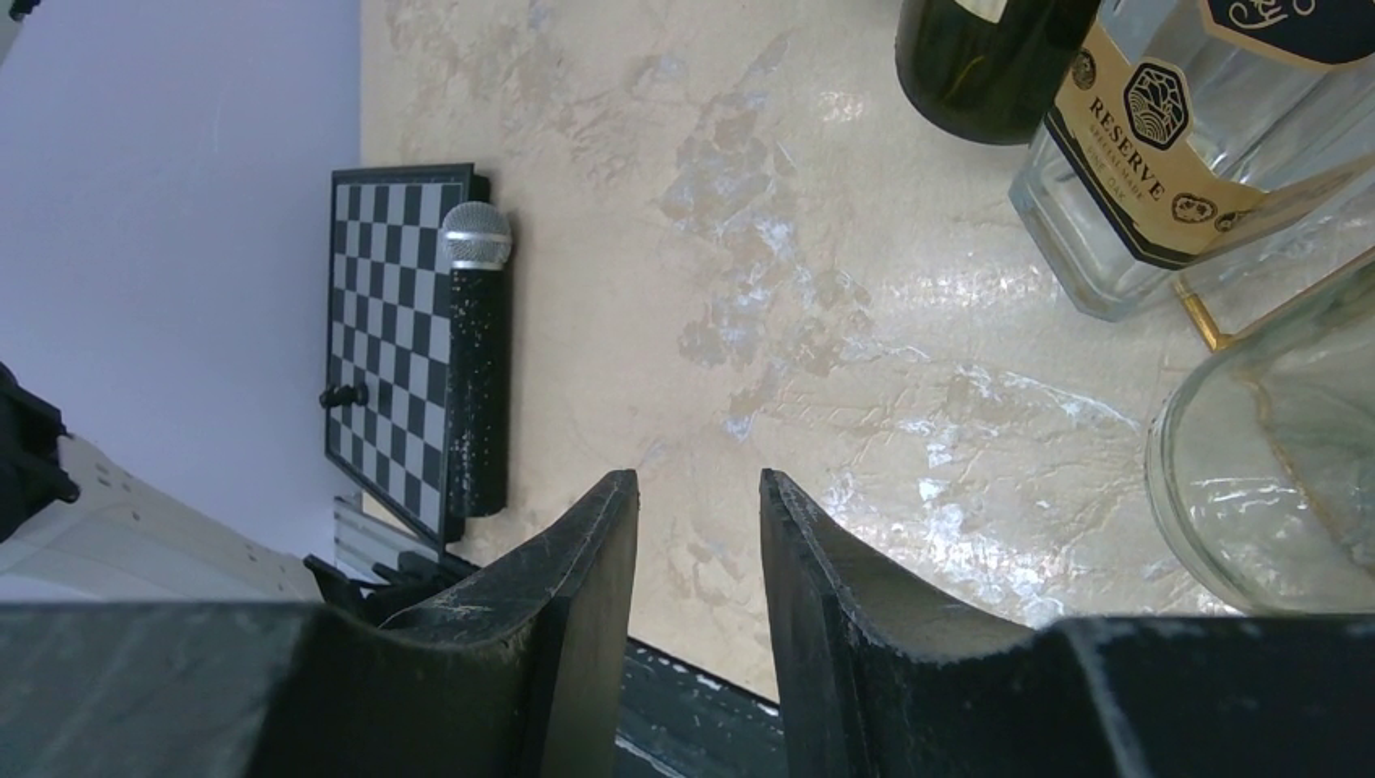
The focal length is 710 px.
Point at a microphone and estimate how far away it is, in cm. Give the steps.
Pixel: (474, 230)
Edges: (475, 201), (475, 516)
Apparent size = 516 - 201 = 315 px
Real size ~ 23.0 cm
Distance = focal length * real size / apparent size = 710 * 23.0 / 315 = 51.8 cm
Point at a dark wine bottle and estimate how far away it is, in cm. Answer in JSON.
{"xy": [986, 49], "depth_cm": 20.4}
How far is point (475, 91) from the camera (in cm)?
56.6
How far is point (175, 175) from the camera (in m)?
0.68
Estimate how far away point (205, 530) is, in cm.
42.5
